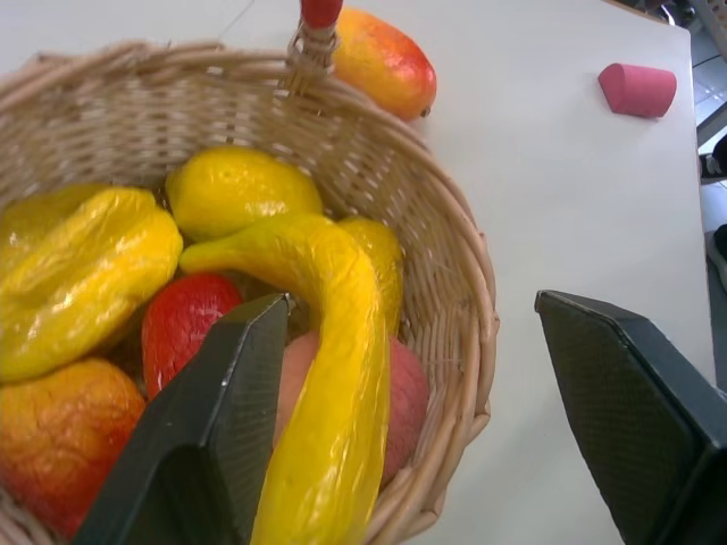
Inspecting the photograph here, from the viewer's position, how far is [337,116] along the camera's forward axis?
207mm

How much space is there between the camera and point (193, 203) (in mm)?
208

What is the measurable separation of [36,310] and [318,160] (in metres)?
0.138

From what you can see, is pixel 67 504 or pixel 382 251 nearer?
pixel 67 504

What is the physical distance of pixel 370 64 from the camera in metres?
0.316

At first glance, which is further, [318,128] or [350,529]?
[318,128]

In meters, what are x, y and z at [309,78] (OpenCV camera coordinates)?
(-0.023, -0.084, 0.192)

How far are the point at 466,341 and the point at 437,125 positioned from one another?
8.47 inches

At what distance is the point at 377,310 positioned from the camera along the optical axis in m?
0.152

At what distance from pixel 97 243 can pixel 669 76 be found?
1.550ft

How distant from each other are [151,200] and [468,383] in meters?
0.156

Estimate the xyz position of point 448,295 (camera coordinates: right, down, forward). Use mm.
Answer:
(37, 9, 194)

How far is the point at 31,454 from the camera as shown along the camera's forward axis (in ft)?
0.462

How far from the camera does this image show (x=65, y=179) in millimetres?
195

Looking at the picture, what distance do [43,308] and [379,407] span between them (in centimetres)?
12.7

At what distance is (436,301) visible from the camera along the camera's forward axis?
7.99 inches

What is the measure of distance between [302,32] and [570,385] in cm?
16.2

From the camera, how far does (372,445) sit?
12.9 cm

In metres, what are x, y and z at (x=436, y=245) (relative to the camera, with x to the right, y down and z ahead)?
(0.033, -0.013, 0.204)

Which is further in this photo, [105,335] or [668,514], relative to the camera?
[105,335]

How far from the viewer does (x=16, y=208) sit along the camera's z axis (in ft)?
0.588

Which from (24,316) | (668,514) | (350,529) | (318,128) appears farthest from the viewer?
(318,128)

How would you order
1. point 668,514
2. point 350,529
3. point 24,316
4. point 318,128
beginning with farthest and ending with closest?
point 318,128, point 24,316, point 350,529, point 668,514
